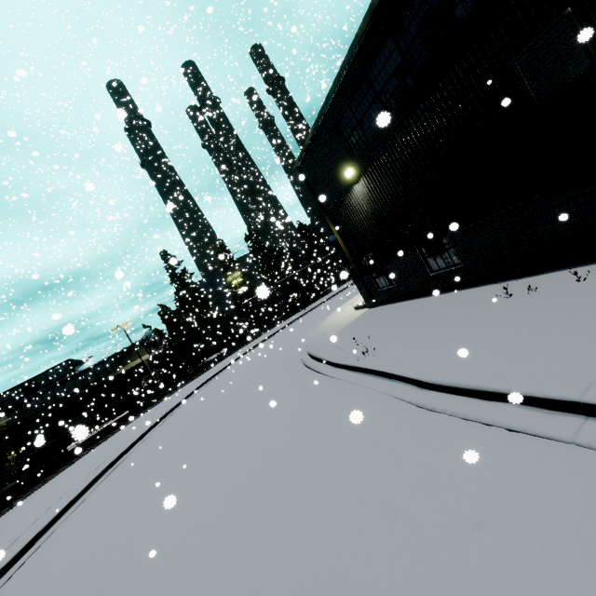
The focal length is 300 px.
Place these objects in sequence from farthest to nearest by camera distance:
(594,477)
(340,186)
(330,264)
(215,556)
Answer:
(330,264), (340,186), (215,556), (594,477)

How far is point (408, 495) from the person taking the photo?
3.62 meters

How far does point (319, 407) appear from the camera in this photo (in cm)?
753

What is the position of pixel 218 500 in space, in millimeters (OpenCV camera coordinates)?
(-1578, 4014, 5906)

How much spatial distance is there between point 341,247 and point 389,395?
9355mm

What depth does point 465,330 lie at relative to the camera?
653 centimetres

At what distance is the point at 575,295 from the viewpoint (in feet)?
17.7

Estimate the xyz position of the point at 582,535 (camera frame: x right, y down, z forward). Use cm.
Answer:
(227, 190, 238)

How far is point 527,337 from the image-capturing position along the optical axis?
4.95m

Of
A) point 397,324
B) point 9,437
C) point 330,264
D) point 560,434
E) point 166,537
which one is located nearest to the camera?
point 560,434

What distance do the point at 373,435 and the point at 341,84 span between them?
10.4 meters

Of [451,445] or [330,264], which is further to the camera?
[330,264]

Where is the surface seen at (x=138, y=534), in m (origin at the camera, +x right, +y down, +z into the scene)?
(-3.42, 5.06, 6.39)

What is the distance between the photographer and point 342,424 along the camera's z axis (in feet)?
20.1

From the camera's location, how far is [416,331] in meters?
8.08

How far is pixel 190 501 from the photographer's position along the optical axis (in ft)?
21.4

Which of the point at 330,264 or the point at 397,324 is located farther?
the point at 330,264

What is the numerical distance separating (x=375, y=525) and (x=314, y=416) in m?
3.74

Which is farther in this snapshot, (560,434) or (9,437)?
(9,437)

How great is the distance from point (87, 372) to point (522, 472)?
48683mm

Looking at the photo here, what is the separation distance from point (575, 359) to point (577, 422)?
996 mm

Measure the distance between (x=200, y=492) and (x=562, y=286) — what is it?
8820mm

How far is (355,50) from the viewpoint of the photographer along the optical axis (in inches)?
338
